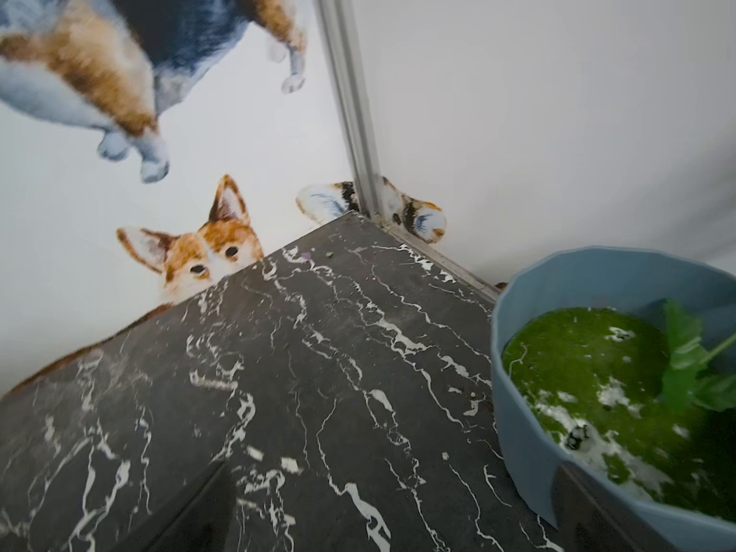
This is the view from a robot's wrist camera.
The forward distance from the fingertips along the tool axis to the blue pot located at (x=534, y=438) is 31 mm.
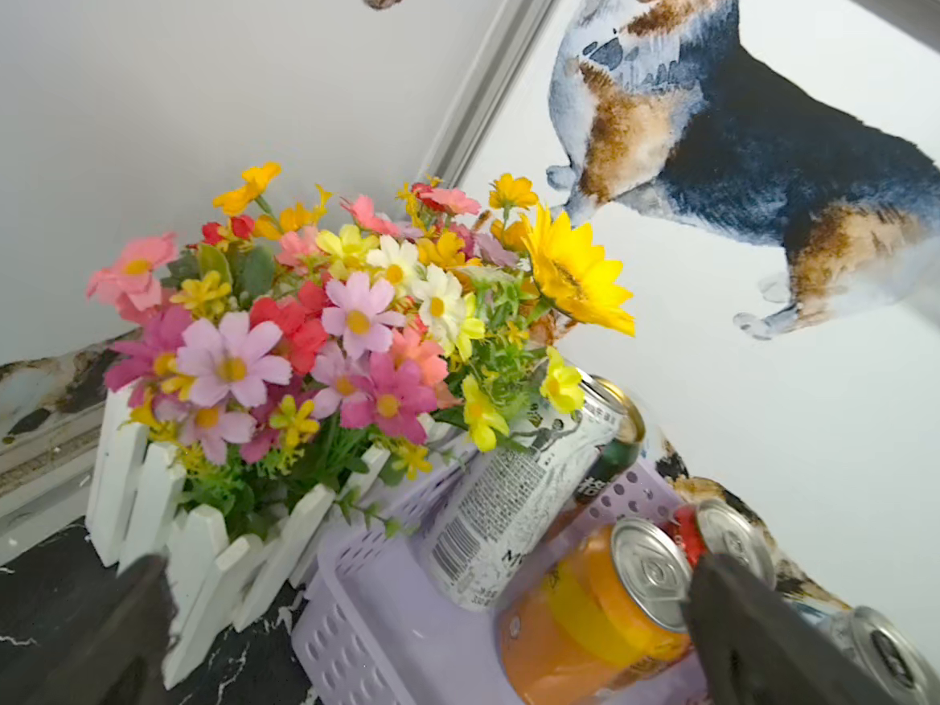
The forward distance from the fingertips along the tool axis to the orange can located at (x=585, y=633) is 109 mm.
